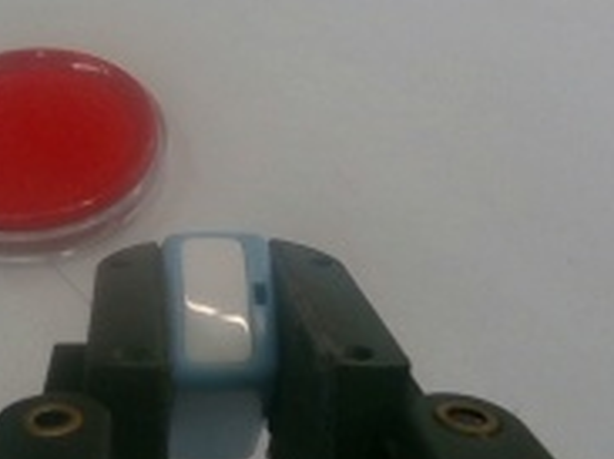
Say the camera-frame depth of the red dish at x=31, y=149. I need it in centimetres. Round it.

20 centimeters.

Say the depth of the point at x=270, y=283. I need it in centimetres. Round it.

10 centimeters.

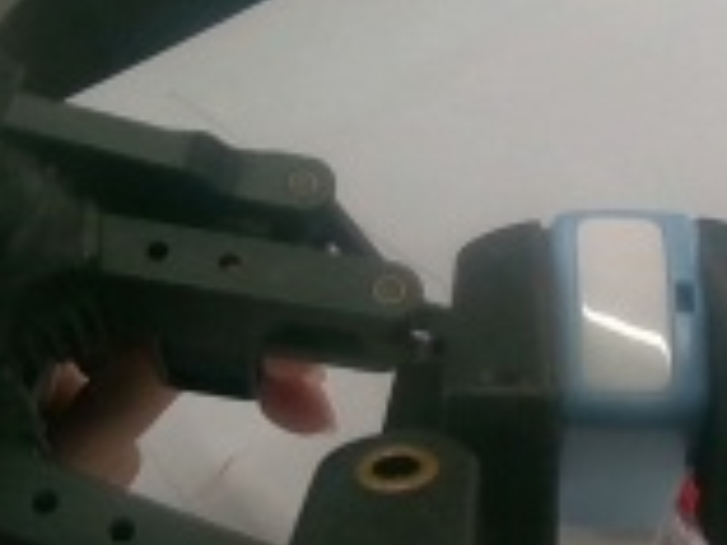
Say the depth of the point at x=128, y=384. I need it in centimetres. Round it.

19 centimeters.

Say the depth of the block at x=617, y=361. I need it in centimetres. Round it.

9 centimeters.

